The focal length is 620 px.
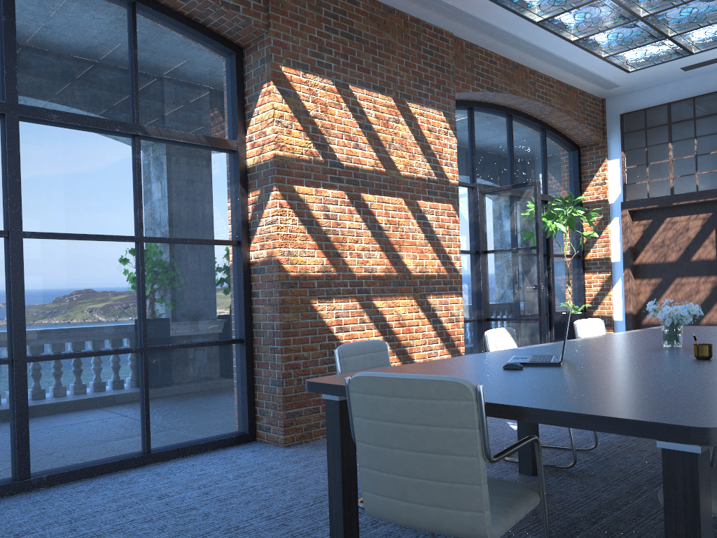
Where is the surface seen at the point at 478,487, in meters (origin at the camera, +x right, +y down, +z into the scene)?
(0.40, 0.64, 2.06)

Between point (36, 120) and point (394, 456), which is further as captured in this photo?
point (36, 120)

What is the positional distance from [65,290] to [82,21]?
1941 millimetres

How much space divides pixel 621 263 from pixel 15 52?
797 cm

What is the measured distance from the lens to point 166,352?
4838 mm

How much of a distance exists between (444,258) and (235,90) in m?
2.67

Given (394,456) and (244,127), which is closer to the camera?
(394,456)

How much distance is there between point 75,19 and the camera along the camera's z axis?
443 cm

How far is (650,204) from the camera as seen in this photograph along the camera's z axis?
28.5 ft

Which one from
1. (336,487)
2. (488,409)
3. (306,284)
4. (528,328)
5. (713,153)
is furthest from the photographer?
(713,153)

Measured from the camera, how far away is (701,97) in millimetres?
8219

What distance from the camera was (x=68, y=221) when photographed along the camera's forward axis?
172 inches

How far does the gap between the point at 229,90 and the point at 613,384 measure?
13.5 ft

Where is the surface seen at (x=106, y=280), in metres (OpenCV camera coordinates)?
(-1.84, -0.10, 4.53)

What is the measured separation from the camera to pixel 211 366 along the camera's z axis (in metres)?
5.11

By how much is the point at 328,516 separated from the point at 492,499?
1.30 metres

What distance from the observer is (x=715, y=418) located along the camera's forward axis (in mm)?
1788

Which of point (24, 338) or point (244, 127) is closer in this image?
point (24, 338)

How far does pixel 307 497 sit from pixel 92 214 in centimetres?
252

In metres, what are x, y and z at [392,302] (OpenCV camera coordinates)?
(0.32, 0.09, 5.92)

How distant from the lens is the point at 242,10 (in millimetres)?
4876

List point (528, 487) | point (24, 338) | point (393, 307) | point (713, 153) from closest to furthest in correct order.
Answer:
1. point (528, 487)
2. point (24, 338)
3. point (393, 307)
4. point (713, 153)

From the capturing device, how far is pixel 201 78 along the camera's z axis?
16.8ft
